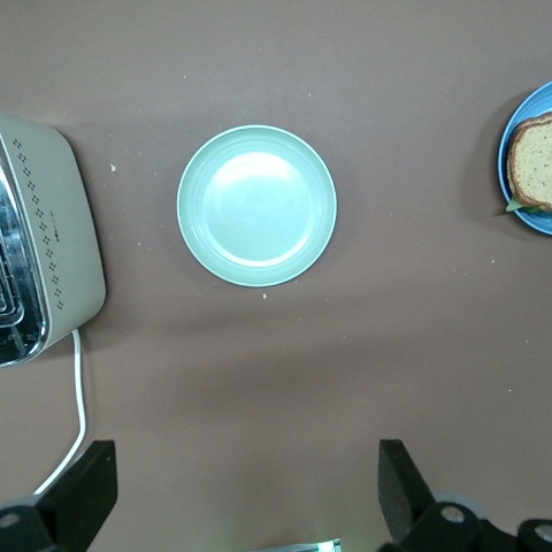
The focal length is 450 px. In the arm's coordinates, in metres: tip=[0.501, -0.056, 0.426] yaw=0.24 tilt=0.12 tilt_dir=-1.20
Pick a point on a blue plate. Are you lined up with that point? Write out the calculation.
Blue plate: pixel (257, 206)
Spot straight below the gripper: (264, 261)
Error right in the image ≈ -0.006 m
Error up in the image ≈ 0.071 m
Image right, in the arm's axes = (cos(yaw), sin(yaw)) = (cos(0.24), sin(0.24)) = (0.971, 0.238)
Image up, in the arm's axes = (-sin(yaw), cos(yaw)) = (-0.238, 0.971)
Move = error right × image right + error up × image up = -0.006 × (0.971, 0.238) + 0.071 × (-0.238, 0.971) = (-0.023, 0.068) m
Goal = tip + move = (0.501, -0.056) + (-0.023, 0.068) = (0.478, 0.012) m
Distance to move = √((-0.023)² + 0.068²) = 0.072 m
Lined up (within 0.02 m)? 0.072 ≥ 0.02, so no
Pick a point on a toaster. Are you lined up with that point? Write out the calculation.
Toaster: pixel (4, 267)
Spot straight below the gripper: (264, 261)
Error right in the image ≈ -0.231 m
Error up in the image ≈ 0.030 m
Image right, in the arm's axes = (cos(yaw), sin(yaw)) = (cos(0.24), sin(0.24)) = (0.971, 0.238)
Image up, in the arm's axes = (-sin(yaw), cos(yaw)) = (-0.238, 0.971)
Move = error right × image right + error up × image up = -0.231 × (0.971, 0.238) + 0.030 × (-0.238, 0.971) = (-0.231, -0.026) m
Goal = tip + move = (0.501, -0.056) + (-0.231, -0.026) = (0.270, -0.082) m
Distance to move = √((-0.231)² + (-0.026)²) = 0.232 m
Lined up (within 0.02 m)? 0.232 ≥ 0.02, so no
